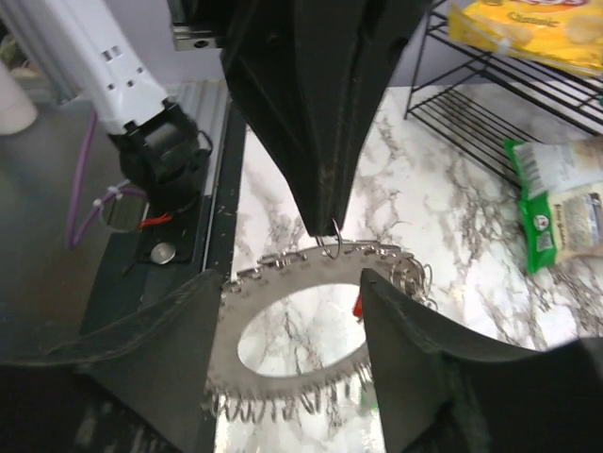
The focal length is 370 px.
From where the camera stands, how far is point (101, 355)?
6.8 cm

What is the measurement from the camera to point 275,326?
0.404 m

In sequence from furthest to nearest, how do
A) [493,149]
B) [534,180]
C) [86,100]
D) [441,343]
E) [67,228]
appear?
[86,100]
[493,149]
[67,228]
[534,180]
[441,343]

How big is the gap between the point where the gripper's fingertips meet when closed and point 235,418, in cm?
26.2

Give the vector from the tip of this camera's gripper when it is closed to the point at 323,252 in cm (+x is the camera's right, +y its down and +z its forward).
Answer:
(1.5, -0.9, 1.9)

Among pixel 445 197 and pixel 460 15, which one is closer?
pixel 460 15

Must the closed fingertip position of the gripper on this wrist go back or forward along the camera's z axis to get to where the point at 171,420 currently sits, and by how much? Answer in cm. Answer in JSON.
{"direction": "back", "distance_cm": 6.0}

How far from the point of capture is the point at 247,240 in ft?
1.551

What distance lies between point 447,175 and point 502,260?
14.8 cm

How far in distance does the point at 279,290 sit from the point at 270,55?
10.1 centimetres

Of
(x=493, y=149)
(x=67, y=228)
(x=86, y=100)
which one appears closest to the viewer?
(x=67, y=228)

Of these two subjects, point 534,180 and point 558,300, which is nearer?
point 558,300

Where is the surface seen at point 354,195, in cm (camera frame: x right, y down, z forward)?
(7.0, -4.5, 51.1)

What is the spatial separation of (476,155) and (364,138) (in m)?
0.474

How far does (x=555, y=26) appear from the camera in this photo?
41.0 centimetres

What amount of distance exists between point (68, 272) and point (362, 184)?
0.395m

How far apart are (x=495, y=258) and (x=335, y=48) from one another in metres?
0.415

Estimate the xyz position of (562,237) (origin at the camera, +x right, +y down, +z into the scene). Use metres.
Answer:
(0.282, 0.010, 0.398)

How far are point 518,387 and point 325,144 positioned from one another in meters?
0.100

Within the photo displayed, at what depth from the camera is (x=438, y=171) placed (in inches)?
21.01

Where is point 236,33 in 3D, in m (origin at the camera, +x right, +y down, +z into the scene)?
(-0.023, -0.068, 0.128)

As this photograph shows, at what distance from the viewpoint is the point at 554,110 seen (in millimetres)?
590

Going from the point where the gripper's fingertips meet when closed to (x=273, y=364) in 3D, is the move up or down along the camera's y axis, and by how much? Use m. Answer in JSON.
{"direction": "down", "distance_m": 0.120}

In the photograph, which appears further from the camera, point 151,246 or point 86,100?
point 86,100

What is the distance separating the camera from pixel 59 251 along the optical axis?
18.40 inches

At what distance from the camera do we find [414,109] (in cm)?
61.4

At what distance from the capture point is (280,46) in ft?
0.435
